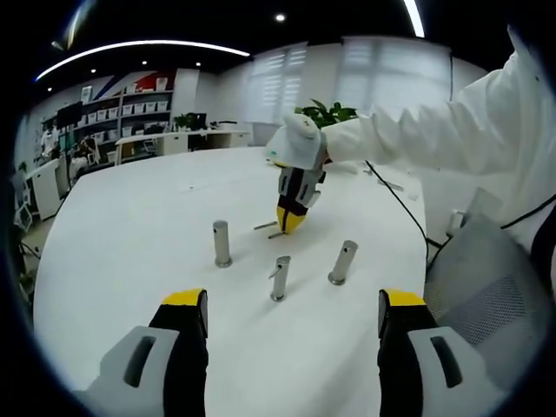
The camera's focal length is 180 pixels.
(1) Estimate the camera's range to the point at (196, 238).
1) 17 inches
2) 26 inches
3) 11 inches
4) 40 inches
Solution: 3
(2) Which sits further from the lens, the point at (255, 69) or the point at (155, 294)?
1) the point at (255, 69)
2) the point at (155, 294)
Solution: 1
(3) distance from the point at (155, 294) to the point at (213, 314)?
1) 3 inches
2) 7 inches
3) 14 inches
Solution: 1
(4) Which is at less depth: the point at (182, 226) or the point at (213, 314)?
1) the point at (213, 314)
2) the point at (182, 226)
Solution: 1
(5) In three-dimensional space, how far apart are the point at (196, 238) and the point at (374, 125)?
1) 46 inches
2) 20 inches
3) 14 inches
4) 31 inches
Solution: 3
